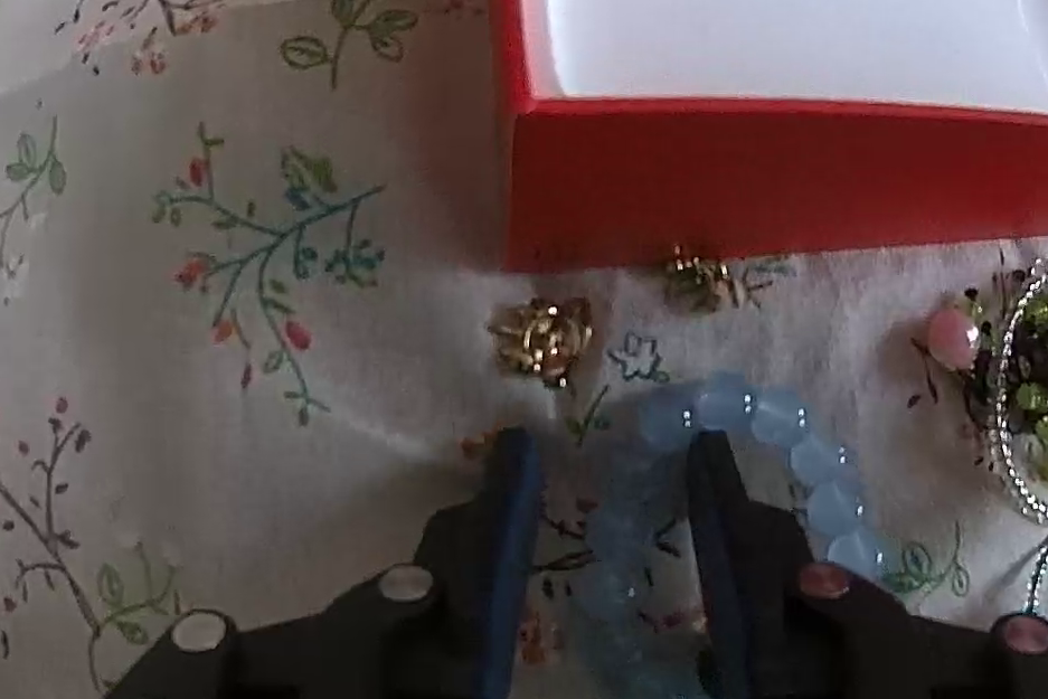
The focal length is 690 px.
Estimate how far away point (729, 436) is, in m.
0.121
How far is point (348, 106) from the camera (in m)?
0.122
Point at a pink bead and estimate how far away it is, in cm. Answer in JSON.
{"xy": [951, 337], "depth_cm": 13.2}
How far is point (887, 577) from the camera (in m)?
0.121
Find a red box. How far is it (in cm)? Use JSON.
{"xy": [610, 180], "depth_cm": 9.1}
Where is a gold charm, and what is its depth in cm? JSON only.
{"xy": [540, 337], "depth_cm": 12.1}
